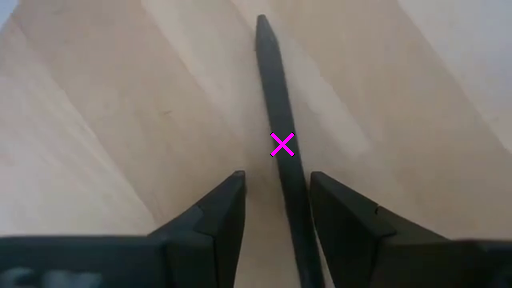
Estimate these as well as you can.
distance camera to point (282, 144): 4.1 inches
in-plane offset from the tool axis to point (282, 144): Right 0.0 inches / up 0.7 inches
